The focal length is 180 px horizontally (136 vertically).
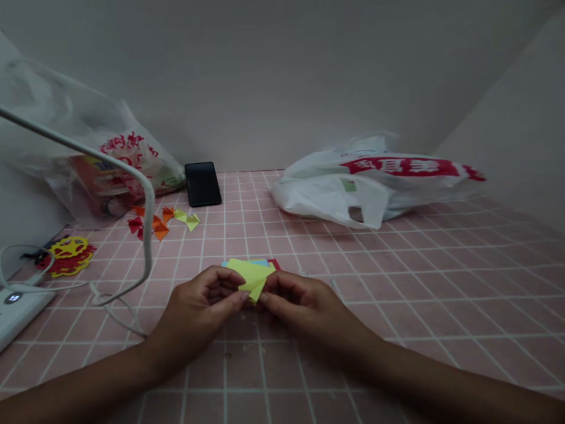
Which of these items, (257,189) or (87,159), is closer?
(87,159)

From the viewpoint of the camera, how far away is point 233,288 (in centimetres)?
21.7

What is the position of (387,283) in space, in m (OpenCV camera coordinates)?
(0.143, 0.136, 0.314)

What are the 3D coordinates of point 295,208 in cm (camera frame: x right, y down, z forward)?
(1.8, -0.7, 30.9)

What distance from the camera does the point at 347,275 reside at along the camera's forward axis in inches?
12.27

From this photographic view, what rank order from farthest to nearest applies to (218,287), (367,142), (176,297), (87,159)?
(367,142), (87,159), (218,287), (176,297)

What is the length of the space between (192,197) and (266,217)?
18.4cm

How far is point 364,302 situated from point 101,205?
0.496m

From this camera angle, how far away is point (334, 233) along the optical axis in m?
0.389

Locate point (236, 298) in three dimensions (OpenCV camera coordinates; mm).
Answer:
(-50, 126, 193)

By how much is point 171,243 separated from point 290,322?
24.8 centimetres

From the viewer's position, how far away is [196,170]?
0.436m

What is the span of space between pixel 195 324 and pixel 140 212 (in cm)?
33.4

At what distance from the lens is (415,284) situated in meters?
0.323

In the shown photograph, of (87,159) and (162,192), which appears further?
(162,192)

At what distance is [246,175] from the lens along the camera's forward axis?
541mm

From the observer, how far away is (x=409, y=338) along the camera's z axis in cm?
25.6

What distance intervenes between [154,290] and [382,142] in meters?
0.659

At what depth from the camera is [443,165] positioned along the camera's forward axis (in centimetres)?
36.3

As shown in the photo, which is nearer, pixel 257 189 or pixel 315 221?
pixel 315 221

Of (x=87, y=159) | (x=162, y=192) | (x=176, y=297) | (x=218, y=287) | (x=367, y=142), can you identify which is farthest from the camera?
(x=367, y=142)

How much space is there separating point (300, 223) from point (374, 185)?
0.473ft

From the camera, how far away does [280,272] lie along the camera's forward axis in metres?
0.223
